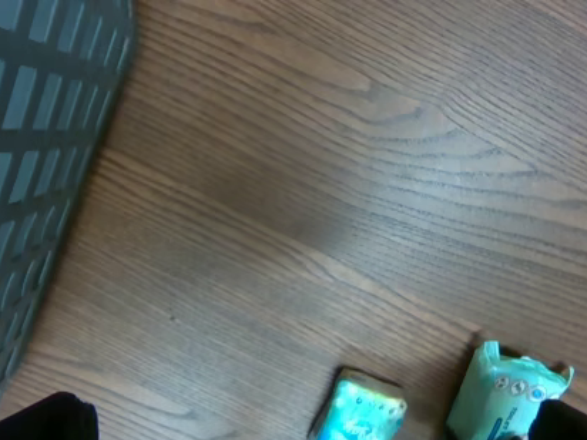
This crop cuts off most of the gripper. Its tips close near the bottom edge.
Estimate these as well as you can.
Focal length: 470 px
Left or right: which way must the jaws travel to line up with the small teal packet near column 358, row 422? right
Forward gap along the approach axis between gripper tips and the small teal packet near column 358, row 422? about 0.180 metres
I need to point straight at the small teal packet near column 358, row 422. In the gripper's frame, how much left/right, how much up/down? right by 0.037 metres; down by 0.185 metres
